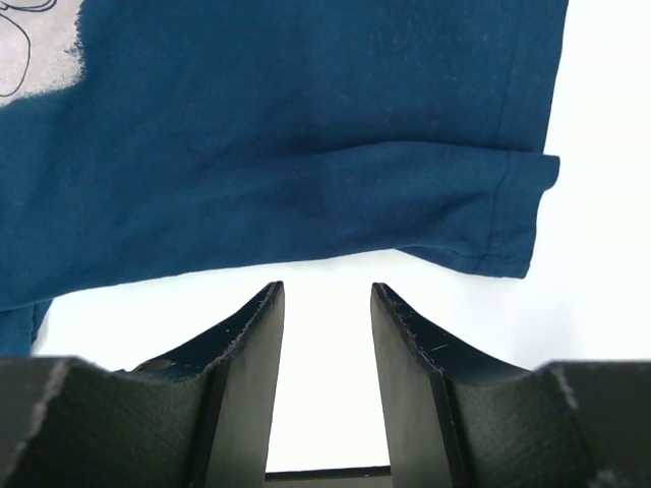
**Depth of the navy hem seen at x=305, y=193 from the viewer?**
Approx. 244 millimeters.

**Depth of the surface at x=217, y=290 from the viewer?**
Approx. 276 millimeters.

**Depth of the surface at x=434, y=310 from the viewer?**
Approx. 274 millimeters.

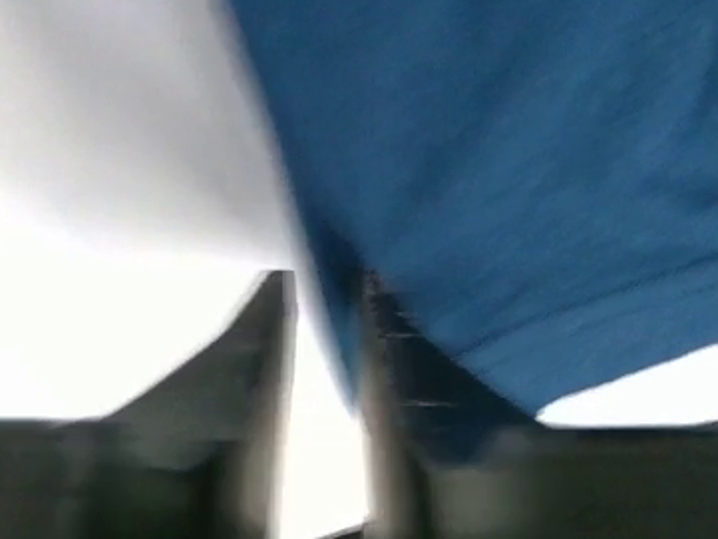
**Depth of the shirt seen at x=522, y=12 from the viewer?**
Approx. 132 millimeters.

**Depth of the surface at x=665, y=64 from the viewer?**
Approx. 142 millimeters.

**Depth of the surface at x=412, y=112 from the viewer?**
Approx. 141 millimeters.

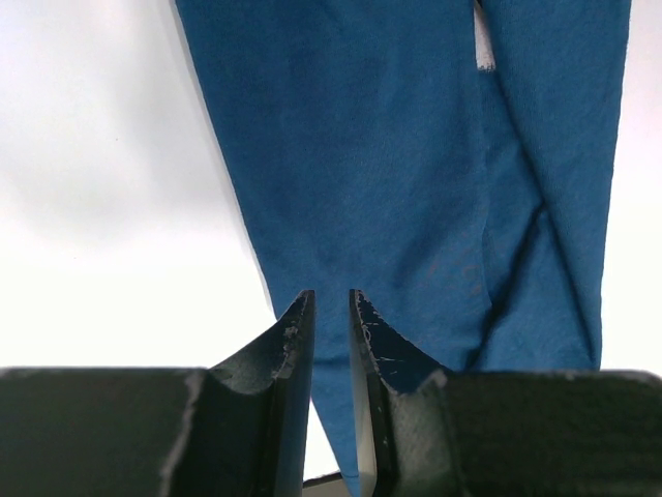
**Depth of the blue cloth seen at x=393, y=155 from the viewer?**
Approx. 185 millimeters.

**Depth of the surface at x=392, y=81 from the viewer?**
Approx. 170 millimeters.

**Depth of the surface at x=613, y=46 from the viewer?**
Approx. 177 millimeters.

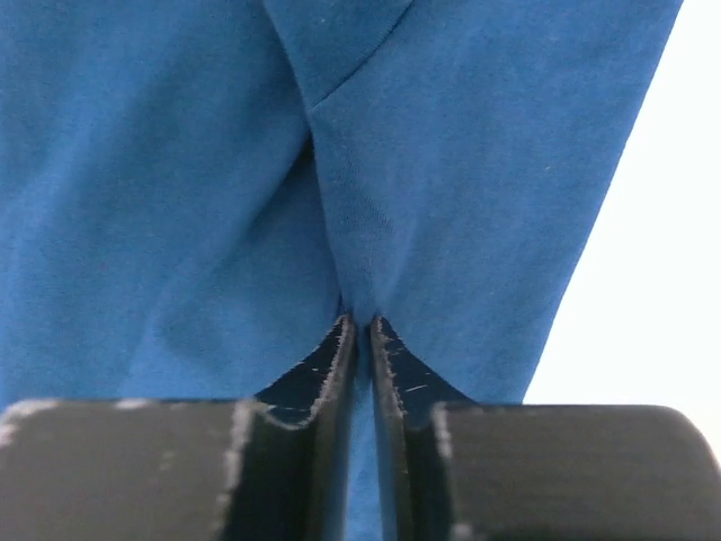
**Depth of the navy t-shirt seen at x=170, y=169 from the viewer?**
Approx. 122 millimeters.

**Depth of the surface at x=420, y=118 from the viewer?**
Approx. 124 millimeters.

**Depth of the surface at x=441, y=108 from the viewer?**
Approx. 124 millimeters.

